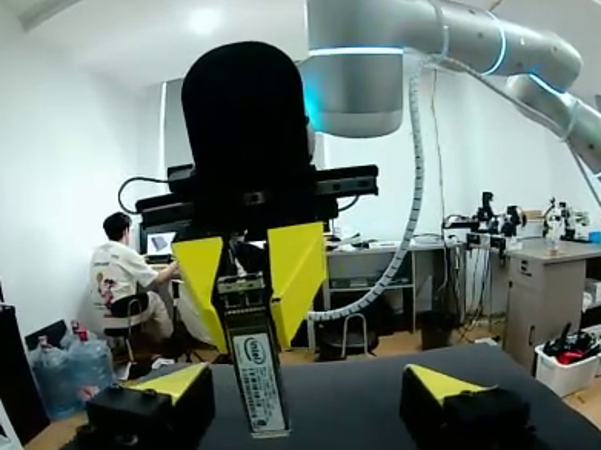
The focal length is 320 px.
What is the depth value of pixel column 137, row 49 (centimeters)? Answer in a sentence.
Pixel column 137, row 49 sits 221.3 cm from the camera.
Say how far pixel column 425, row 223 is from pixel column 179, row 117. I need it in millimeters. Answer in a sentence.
Pixel column 179, row 117 lies at a distance from pixel column 425, row 223 of about 2674 mm.
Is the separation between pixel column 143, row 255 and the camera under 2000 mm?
No.
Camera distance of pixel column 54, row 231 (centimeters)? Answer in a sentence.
Looking through the camera, pixel column 54, row 231 is about 196.2 cm away.
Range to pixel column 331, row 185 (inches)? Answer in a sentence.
The estimated depth of pixel column 331, row 185 from the camera is 7.0 in.
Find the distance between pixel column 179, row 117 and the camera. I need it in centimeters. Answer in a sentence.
Pixel column 179, row 117 has a depth from the camera of 309.8 cm.
